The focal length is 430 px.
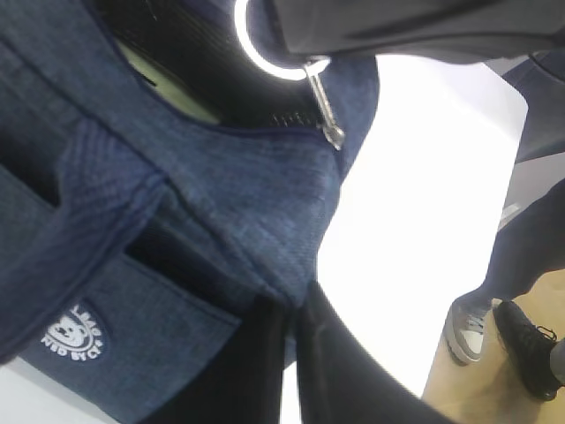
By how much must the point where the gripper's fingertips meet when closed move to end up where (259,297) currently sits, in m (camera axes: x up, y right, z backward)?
(0.011, -0.008, 0.014)

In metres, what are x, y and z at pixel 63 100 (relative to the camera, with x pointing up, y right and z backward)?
(0.023, -0.053, -0.105)

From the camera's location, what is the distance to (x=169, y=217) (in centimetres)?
10.7

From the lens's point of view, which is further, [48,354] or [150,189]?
[48,354]

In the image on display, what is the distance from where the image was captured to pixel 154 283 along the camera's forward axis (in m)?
0.123

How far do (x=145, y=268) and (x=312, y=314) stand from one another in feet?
0.172

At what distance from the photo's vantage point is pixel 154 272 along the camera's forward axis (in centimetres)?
12.2

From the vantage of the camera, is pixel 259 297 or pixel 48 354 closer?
pixel 259 297

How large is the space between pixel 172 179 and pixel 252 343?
0.144 feet

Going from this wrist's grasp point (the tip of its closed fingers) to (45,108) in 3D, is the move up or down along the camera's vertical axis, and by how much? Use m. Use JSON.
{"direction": "up", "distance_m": 0.057}

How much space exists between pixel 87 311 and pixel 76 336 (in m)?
0.014

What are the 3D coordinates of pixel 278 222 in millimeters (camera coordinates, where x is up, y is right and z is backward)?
(-6, -1, -110)

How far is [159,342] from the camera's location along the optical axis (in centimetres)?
13.6

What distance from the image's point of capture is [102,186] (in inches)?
4.00

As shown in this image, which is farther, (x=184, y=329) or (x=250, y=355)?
(x=184, y=329)

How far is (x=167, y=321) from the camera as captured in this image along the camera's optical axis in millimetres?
130

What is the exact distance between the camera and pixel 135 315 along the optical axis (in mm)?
133

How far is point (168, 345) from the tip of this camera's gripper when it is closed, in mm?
43

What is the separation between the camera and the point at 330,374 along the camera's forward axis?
74 mm

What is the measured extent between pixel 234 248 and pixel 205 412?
46mm

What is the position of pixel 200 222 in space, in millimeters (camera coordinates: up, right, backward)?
(-6, -20, -106)

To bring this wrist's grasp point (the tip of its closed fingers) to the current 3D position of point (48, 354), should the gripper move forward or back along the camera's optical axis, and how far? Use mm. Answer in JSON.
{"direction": "forward", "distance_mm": 35}

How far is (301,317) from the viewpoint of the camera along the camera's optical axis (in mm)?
97

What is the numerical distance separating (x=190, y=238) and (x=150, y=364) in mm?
59

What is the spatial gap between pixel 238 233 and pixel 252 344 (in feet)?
0.095
